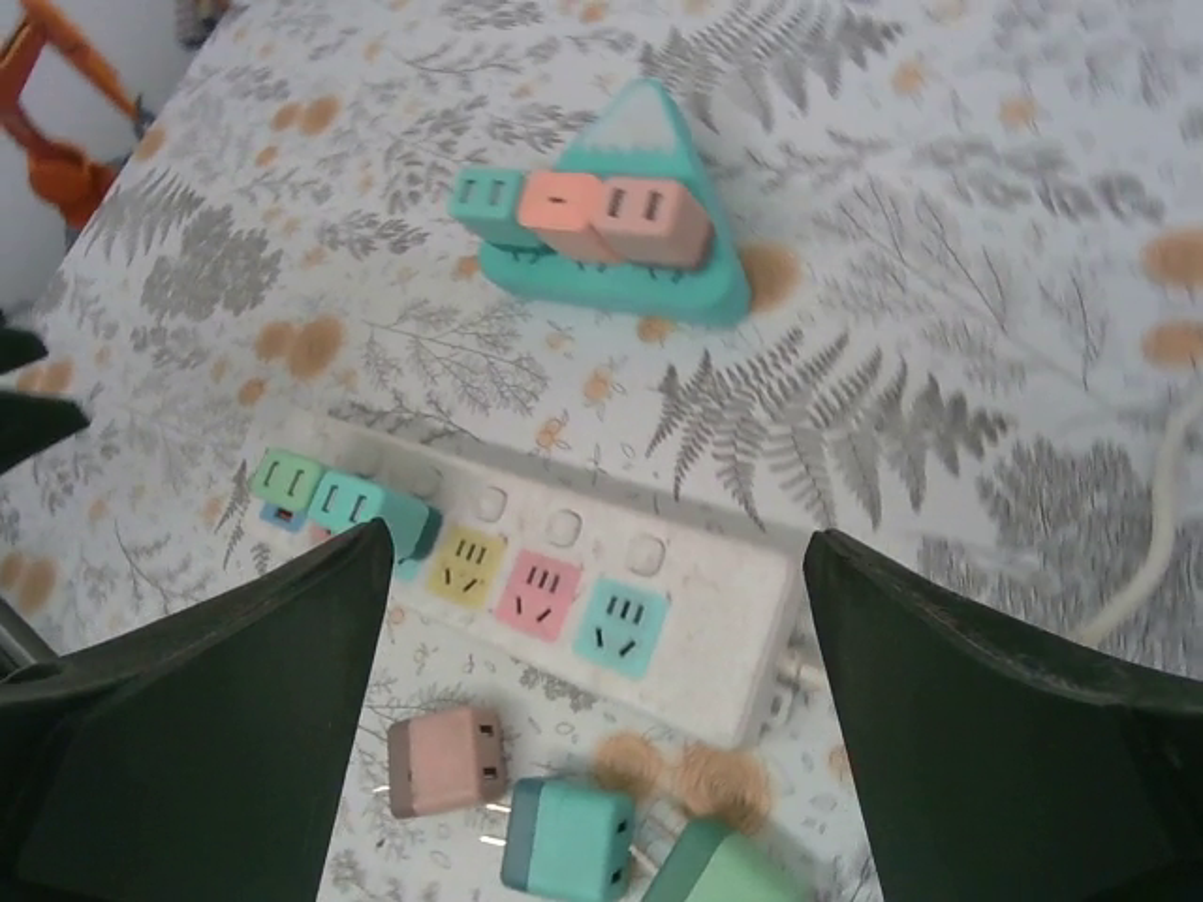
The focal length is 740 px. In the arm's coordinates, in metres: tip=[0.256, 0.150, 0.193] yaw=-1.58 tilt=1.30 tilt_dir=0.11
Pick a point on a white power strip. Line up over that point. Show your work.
White power strip: pixel (666, 615)
Spot straight below the gripper: (768, 647)
Offset right in the image ~ -0.039 m
Offset up in the image ~ 0.015 m
Image right, in the arm's axes = (cos(yaw), sin(yaw)) = (cos(-1.58), sin(-1.58)) = (-0.009, -1.000)
Image up, in the arm's axes = (-sin(yaw), cos(yaw)) = (1.000, -0.009)
Move = offset right * image right + offset up * image up = -0.039 * (-0.009, -1.000) + 0.015 * (1.000, -0.009) = (0.015, 0.039) m
New position = tip + move = (0.256, 0.150) + (0.015, 0.039) = (0.271, 0.189) m
Distance to move = sqrt(0.015**2 + 0.039**2) = 0.042 m
Lined up before moving (within 0.02 m)? 0.042 >= 0.02, so no
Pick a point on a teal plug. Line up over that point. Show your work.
Teal plug: pixel (570, 831)
Spot straight below the gripper: (768, 647)
Offset right in the image ~ -0.083 m
Offset up in the image ~ -0.065 m
Image right, in the arm's axes = (cos(yaw), sin(yaw)) = (cos(-1.58), sin(-1.58)) = (-0.009, -1.000)
Image up, in the arm's axes = (-sin(yaw), cos(yaw)) = (1.000, -0.009)
Move = offset right * image right + offset up * image up = -0.083 * (-0.009, -1.000) + (-0.065) * (1.000, -0.009) = (-0.064, 0.084) m
New position = tip + move = (0.256, 0.150) + (-0.064, 0.084) = (0.192, 0.234) m
Distance to move = sqrt((-0.064)**2 + 0.084**2) = 0.106 m
Lined up before moving (within 0.02 m)? 0.106 >= 0.02, so no
